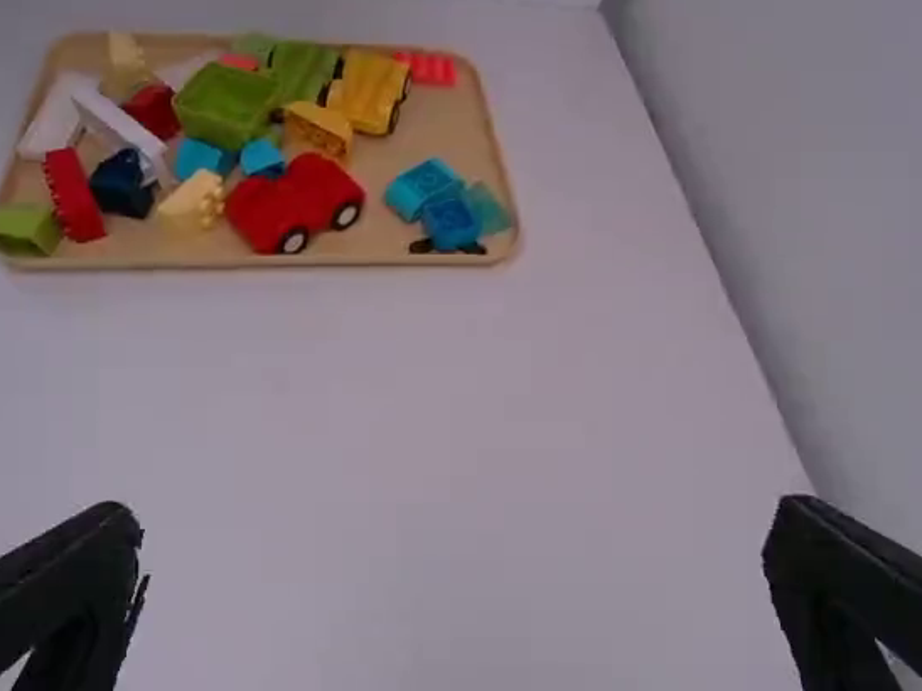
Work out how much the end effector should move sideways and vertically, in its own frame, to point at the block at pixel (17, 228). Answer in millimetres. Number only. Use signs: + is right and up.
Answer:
(-281, -73)
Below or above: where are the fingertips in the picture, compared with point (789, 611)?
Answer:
above
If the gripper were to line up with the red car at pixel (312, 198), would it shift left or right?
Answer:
left
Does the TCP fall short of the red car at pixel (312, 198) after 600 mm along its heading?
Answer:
no
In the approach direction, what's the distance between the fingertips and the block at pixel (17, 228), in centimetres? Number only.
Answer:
32.6
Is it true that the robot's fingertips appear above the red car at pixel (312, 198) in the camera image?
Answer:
no
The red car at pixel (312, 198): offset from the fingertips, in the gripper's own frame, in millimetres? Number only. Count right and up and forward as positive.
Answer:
(-104, -74, 393)
